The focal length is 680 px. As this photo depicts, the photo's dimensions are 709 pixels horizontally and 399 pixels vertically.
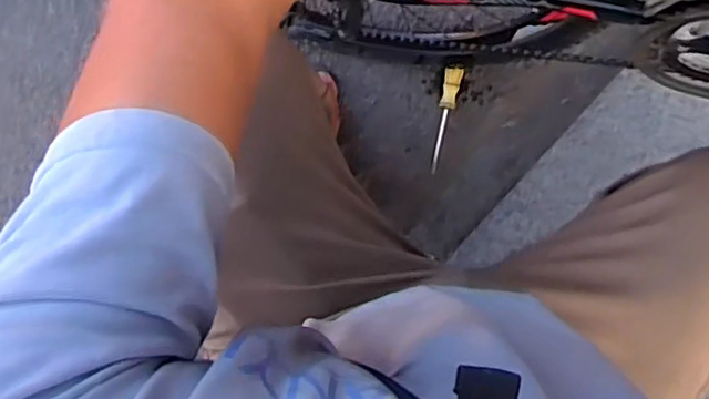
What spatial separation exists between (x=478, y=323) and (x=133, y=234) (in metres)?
0.260

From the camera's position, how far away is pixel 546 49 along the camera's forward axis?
787 mm

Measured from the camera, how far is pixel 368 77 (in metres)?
1.006

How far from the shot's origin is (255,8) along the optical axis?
0.316 meters

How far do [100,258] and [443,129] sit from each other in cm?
77.7

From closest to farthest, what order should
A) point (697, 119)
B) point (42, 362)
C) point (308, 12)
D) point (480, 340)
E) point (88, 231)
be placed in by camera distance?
point (42, 362) → point (88, 231) → point (480, 340) → point (308, 12) → point (697, 119)

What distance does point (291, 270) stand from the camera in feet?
1.857

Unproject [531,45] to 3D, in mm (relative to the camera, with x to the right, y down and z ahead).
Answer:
(206, -179, 793)

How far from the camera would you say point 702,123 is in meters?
0.910

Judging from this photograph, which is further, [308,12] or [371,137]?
[371,137]

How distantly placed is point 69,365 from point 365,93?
81.1 cm

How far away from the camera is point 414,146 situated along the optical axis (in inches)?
39.46

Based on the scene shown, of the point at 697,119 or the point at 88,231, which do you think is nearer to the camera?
the point at 88,231

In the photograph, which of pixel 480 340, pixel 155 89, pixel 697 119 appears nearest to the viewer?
pixel 155 89

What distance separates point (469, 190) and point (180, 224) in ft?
2.476

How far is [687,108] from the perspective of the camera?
918mm

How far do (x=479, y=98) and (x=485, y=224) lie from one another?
0.183 metres

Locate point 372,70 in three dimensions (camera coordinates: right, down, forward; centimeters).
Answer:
(2.7, -19.1, 100.4)

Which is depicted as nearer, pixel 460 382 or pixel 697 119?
pixel 460 382

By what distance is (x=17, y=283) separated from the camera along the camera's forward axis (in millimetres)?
251

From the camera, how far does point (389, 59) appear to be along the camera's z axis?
1.001m

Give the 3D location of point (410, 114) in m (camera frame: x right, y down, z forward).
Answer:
(0.083, -0.125, 1.005)

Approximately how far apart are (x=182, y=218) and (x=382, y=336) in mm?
203
